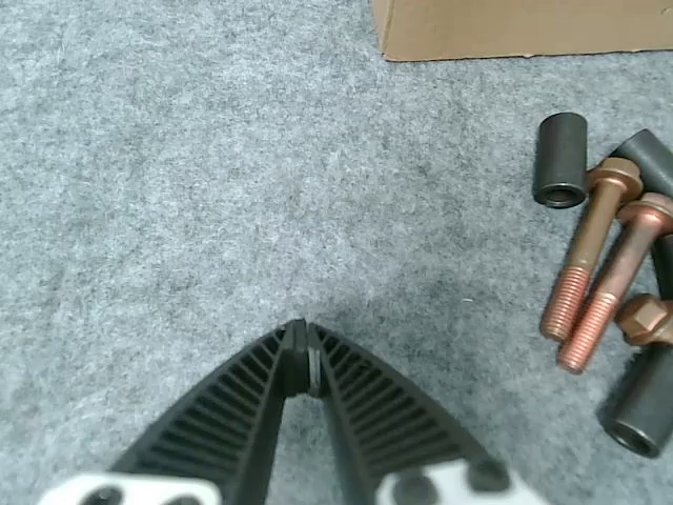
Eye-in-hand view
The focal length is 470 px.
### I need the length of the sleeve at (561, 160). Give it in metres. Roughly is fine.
0.04 m

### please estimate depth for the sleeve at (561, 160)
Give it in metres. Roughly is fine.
0.18 m

